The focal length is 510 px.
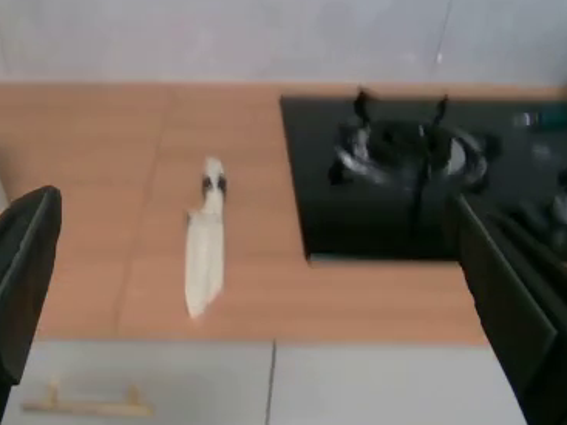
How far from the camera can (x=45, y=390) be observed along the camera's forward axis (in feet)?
1.762

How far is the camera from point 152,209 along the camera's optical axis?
0.611 metres

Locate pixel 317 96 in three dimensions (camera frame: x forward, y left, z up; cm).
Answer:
(90.7, -5.6, 20.4)

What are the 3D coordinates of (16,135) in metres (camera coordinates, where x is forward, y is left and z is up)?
(0.731, 0.411, 0.119)

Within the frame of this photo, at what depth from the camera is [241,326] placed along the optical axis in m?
0.478

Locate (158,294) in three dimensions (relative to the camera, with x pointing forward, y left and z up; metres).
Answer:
(0.498, 0.127, -0.083)

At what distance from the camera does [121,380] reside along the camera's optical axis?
533 millimetres

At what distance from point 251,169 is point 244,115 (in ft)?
0.559

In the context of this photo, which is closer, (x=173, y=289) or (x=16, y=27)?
(x=173, y=289)

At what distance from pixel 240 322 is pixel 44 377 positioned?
0.769 feet

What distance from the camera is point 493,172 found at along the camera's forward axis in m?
0.736

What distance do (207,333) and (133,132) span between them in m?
0.415

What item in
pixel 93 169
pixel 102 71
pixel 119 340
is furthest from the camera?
pixel 102 71

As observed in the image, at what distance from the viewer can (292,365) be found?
1.744ft

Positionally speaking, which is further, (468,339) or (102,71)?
(102,71)

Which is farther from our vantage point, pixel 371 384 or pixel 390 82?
pixel 390 82

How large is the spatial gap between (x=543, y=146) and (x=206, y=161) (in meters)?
0.501

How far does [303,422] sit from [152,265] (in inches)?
10.69

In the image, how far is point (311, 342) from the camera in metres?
0.479

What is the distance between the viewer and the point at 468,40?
0.943 meters

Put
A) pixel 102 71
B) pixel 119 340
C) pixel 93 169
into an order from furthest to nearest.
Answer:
pixel 102 71 > pixel 93 169 > pixel 119 340

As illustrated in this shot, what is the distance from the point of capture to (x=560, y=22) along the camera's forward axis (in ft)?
3.078

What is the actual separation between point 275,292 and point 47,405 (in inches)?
11.59
